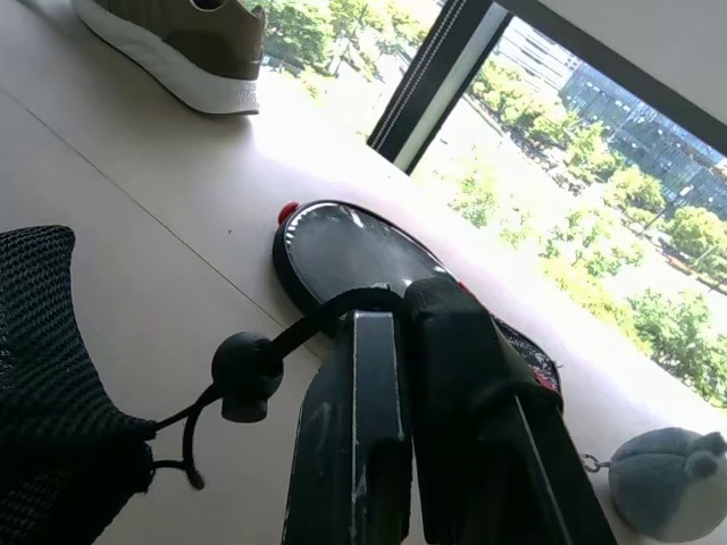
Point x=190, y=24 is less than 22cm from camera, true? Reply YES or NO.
NO.
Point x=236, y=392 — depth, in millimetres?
About 101mm from the camera.
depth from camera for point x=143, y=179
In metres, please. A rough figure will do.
Point x=143, y=179 sits about 0.33m away.
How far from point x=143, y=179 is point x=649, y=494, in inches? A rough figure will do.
Looks like 17in.
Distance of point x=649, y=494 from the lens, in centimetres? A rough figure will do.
About 31cm from the camera.
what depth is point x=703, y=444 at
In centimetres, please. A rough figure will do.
About 29cm.
